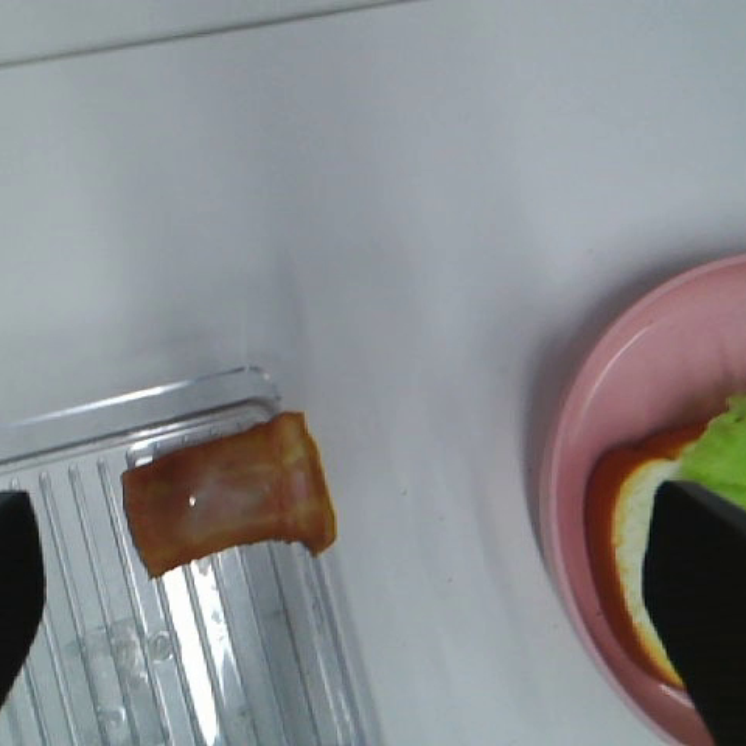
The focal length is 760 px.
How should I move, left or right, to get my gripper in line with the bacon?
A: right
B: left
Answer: B: left
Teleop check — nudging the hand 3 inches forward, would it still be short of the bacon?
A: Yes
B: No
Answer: A: Yes
